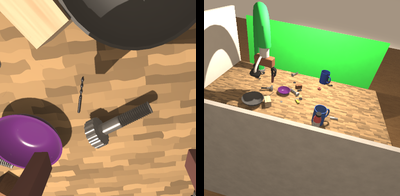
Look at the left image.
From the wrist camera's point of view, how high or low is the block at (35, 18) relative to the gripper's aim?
up by 9.1 centimetres
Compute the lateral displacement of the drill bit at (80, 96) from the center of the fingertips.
left by 4.6 centimetres
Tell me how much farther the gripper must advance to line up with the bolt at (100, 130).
about 8.1 centimetres
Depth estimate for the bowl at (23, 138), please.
about 25.5 centimetres
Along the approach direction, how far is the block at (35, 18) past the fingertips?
about 6.3 centimetres
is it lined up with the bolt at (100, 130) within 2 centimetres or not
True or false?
false
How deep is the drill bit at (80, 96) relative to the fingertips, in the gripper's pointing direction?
about 10.4 centimetres
